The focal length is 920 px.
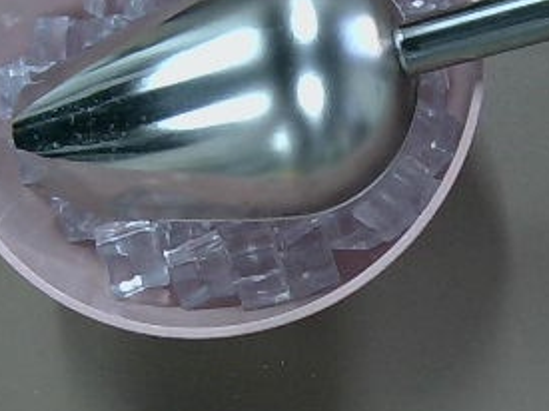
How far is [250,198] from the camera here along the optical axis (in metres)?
0.33

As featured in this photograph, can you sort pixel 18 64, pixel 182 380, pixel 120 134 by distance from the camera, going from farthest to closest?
pixel 182 380
pixel 18 64
pixel 120 134

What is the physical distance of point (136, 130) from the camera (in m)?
0.33

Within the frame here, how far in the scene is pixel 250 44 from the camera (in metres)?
0.32

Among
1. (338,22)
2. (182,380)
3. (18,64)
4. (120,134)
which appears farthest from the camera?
(182,380)

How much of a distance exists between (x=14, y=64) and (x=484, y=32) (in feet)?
0.61

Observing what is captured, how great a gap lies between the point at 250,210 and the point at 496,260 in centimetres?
12.1

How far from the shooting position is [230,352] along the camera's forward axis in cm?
41.3

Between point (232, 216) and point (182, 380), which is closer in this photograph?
point (232, 216)

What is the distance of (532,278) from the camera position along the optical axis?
38.8 cm

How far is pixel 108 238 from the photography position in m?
0.37

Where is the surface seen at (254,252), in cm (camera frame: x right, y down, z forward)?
(-0.8, 1.8, 36.6)

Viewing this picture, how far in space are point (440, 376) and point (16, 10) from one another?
22.5 cm

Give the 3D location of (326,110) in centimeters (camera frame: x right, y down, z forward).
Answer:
(1.7, -3.1, 31.1)

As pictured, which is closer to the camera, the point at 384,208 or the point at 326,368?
the point at 384,208

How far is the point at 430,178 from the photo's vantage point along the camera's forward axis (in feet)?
1.07

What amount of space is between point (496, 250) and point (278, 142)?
12.9cm

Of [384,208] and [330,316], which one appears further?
[330,316]

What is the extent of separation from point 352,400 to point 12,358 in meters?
0.16

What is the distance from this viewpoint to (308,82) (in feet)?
1.02

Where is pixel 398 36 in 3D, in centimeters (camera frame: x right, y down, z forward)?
(4.1, -5.6, 31.1)

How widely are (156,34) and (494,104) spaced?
155 millimetres

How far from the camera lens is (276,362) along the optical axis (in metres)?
0.41
